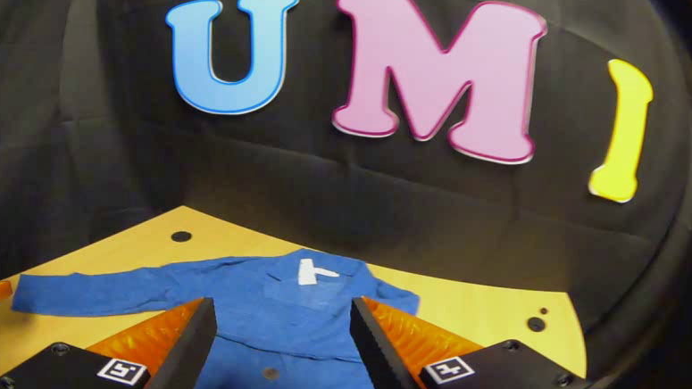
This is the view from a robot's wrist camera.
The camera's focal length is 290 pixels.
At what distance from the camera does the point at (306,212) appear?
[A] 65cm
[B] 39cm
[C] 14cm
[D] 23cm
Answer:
A
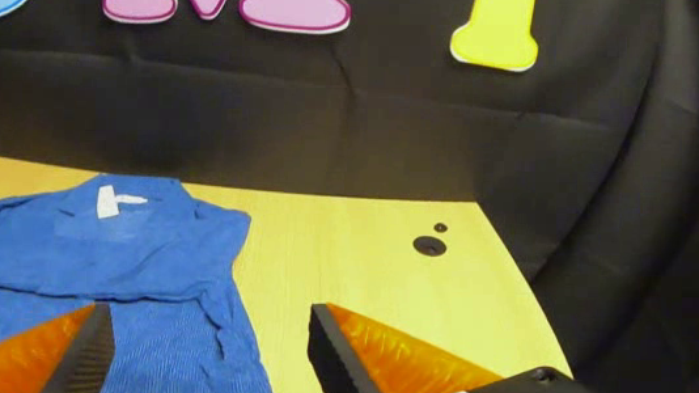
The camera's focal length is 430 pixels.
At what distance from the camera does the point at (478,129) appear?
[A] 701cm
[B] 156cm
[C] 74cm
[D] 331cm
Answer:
C
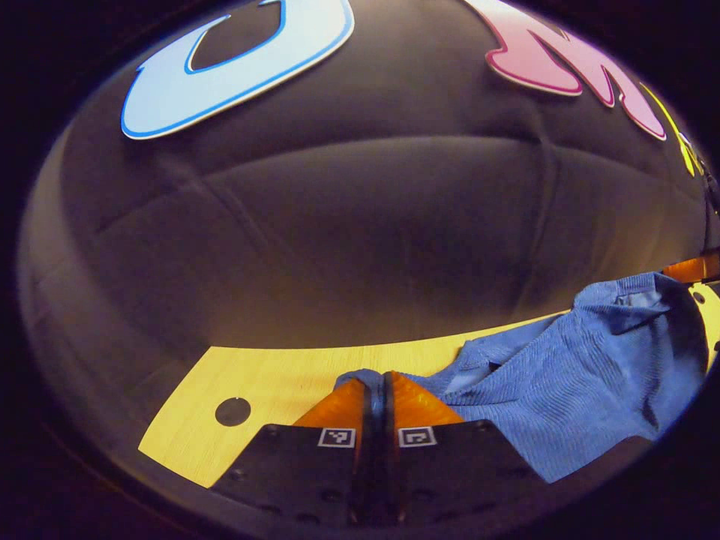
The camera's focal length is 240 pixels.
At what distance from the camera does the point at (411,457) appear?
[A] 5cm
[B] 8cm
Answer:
A
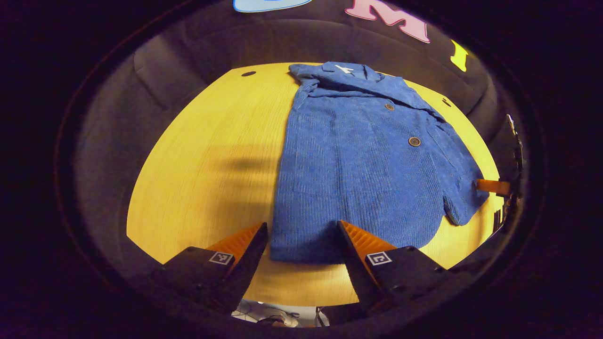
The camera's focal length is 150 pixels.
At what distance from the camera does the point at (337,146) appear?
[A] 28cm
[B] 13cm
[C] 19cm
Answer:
C
